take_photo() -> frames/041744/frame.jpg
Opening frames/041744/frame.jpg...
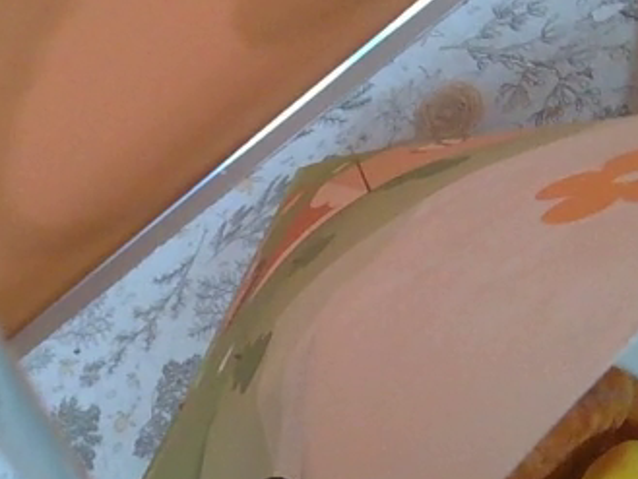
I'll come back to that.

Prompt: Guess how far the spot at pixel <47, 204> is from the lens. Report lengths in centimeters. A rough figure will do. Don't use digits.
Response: forty-nine centimetres

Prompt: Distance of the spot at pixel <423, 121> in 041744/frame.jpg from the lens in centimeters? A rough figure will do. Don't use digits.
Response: forty-three centimetres

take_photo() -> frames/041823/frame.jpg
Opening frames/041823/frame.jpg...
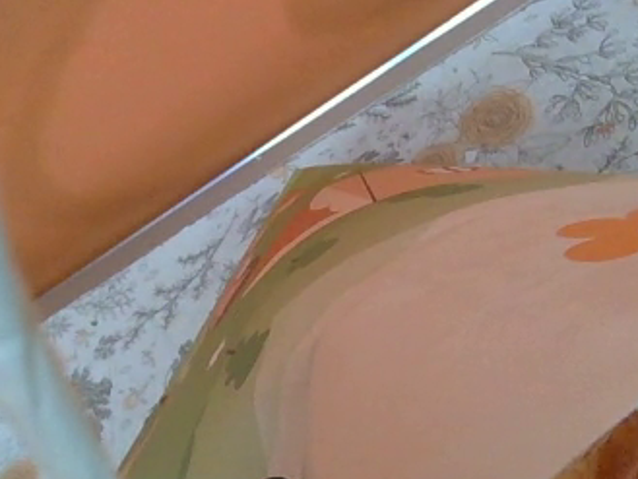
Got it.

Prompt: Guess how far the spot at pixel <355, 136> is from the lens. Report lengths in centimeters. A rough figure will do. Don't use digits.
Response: forty-five centimetres

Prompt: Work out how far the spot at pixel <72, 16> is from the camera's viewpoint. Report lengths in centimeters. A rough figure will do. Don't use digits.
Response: forty-two centimetres

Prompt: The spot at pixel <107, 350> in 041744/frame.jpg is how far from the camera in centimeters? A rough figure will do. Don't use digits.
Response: forty-eight centimetres

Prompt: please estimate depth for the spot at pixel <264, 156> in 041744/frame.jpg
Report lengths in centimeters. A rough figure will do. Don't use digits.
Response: forty-eight centimetres

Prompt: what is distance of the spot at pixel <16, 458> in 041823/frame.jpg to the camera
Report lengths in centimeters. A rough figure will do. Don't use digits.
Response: forty-six centimetres

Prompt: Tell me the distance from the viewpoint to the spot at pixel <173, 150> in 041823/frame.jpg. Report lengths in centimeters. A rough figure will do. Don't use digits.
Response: fifty centimetres

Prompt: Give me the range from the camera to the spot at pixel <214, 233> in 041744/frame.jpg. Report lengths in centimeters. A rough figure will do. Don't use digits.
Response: forty-seven centimetres

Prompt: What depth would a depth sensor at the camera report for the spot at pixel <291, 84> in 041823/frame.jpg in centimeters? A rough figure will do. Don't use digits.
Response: forty-nine centimetres

